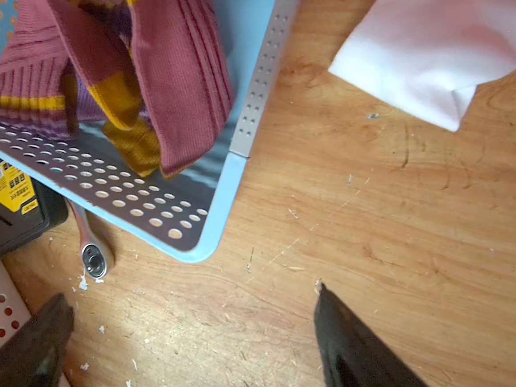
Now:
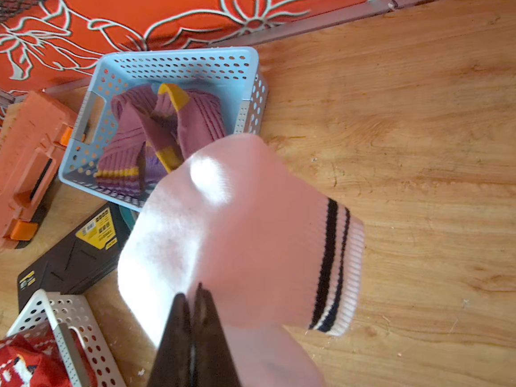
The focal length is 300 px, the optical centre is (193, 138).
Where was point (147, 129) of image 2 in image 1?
[67, 32]
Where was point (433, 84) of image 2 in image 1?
out of view
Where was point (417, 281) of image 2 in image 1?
[513, 334]
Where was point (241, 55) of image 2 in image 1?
out of view
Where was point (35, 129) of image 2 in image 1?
out of view
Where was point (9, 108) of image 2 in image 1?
out of view
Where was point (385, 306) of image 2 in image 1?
[451, 357]
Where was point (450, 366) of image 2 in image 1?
out of view
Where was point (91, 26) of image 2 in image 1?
out of view
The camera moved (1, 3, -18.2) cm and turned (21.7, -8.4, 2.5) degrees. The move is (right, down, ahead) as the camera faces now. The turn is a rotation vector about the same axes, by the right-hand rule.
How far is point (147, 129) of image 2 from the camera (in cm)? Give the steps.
Same point in image 1: (67, 32)
Lens distortion: small, but non-square pixels can throw off triangulation
Estimated depth: about 39.5 cm
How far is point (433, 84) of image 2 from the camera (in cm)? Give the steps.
Same point in image 1: out of view, so can't triangulate
Estimated depth: about 32.3 cm
